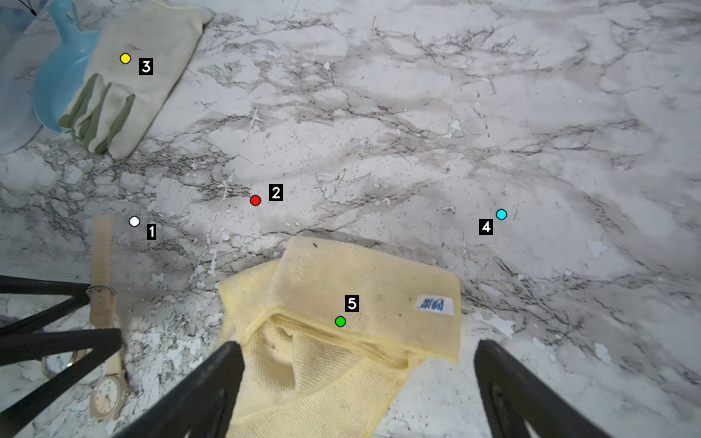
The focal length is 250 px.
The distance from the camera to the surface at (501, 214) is 23.1 centimeters.
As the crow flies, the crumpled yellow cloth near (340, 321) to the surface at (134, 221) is 27.0 centimeters.
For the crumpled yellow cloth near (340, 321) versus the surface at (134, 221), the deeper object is the surface at (134, 221).
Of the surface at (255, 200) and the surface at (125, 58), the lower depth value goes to the surface at (255, 200).
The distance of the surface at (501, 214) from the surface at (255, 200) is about 25.0 centimeters.
